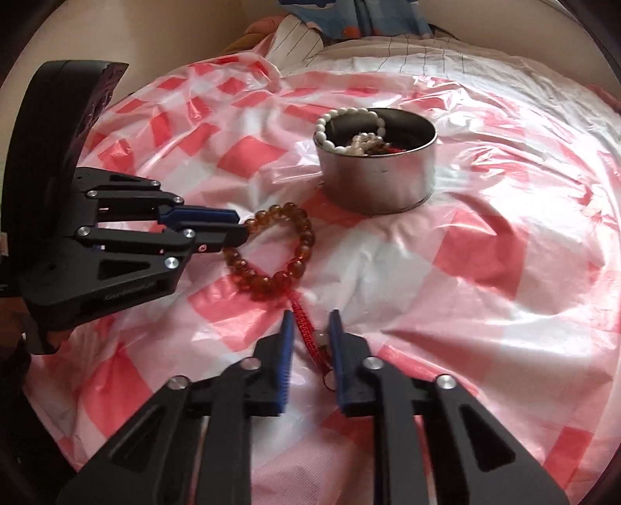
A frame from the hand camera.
Measured from the camera, the farther of the spot at (422, 192) and the spot at (235, 434) is the spot at (422, 192).
The camera is separated from the spot at (296, 220) by 171 millimeters.
The straight-line distance between the spot at (123, 331) and the spot at (120, 317) is 14 millimeters.
Looking at the spot at (123, 331) and the spot at (375, 391), what sits nearer the lens is the spot at (375, 391).
Measured point to point, the spot at (375, 391) and the spot at (296, 220) are 129 millimeters apart.
In this image, the depth of the spot at (120, 317) is roughly 138 millimeters.
The distance from the camera to the spot at (332, 279) comes out to 137 millimeters.
Taking depth into account, the spot at (422, 192) and the spot at (332, 279) are 92 millimeters apart.
